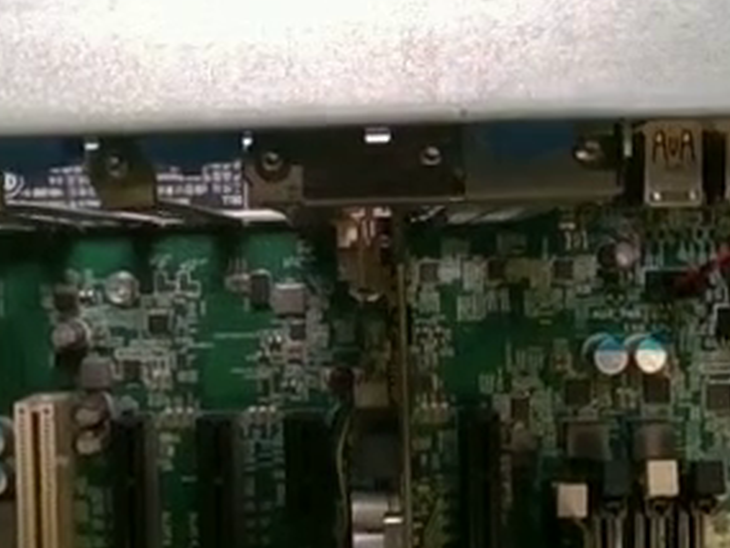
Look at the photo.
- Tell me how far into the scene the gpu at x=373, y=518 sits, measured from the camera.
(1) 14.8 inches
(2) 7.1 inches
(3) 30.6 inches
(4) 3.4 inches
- (2)
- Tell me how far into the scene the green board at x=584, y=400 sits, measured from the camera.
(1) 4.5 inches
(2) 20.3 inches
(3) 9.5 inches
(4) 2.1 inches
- (3)
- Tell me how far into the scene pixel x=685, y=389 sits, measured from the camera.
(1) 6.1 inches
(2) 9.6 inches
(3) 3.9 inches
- (2)
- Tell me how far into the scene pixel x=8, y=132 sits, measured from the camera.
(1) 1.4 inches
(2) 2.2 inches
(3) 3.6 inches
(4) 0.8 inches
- (3)
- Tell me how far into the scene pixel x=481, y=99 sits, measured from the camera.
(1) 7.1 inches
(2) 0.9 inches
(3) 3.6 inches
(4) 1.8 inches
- (3)
